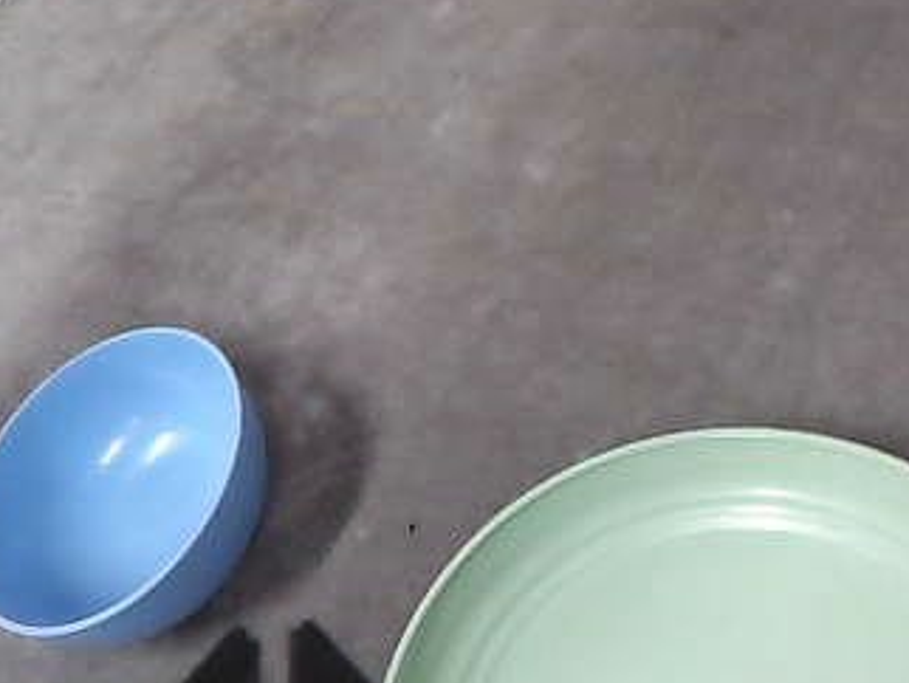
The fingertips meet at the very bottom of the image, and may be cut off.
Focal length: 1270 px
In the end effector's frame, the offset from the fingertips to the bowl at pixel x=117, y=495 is 6.5 cm to the left, 17.8 cm down and 38.3 cm forward.
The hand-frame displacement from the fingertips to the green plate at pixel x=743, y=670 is 13.8 cm to the right, 14.6 cm down and 21.0 cm forward.
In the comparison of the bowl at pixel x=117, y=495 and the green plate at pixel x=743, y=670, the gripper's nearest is the green plate.
